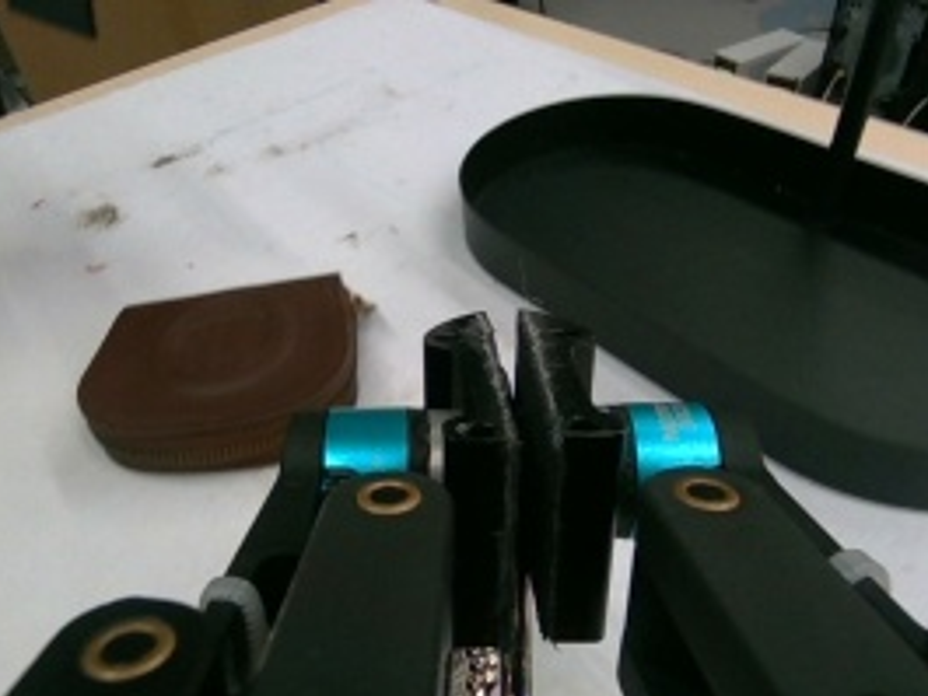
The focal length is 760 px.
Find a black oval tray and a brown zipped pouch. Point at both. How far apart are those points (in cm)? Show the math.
Black oval tray: at (817, 445), depth ≈ 25.1 cm
Brown zipped pouch: at (225, 365), depth ≈ 29.3 cm
Gap in the image plane ≈ 20.9 cm
Depth gap = 29.3 − 25.1 = 4.2 cm
Straight-line distance = √(gap in the image plane² + depth gap²) = √(20.9² + 4.2²) = 21.3 cm
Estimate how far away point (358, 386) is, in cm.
31.8
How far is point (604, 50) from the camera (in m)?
0.538
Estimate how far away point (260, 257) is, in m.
0.392
